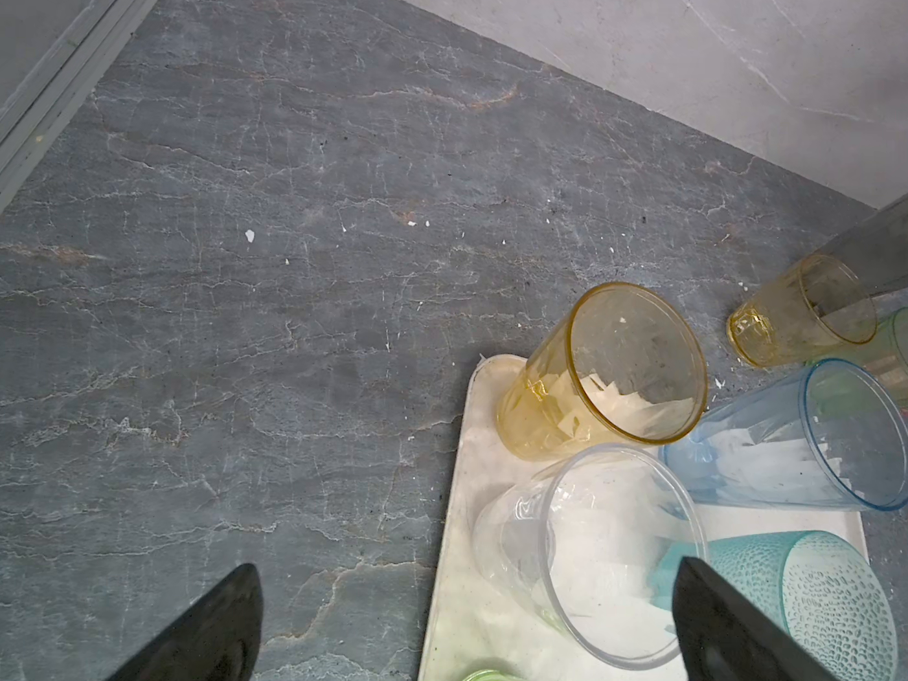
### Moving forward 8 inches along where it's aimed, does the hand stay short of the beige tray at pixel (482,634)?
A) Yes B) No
B) No

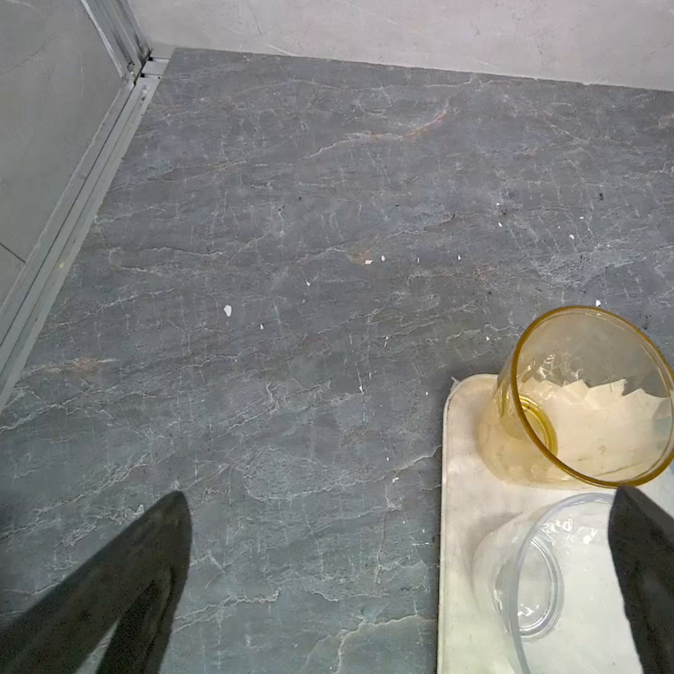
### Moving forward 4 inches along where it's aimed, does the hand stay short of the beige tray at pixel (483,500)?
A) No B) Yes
B) Yes

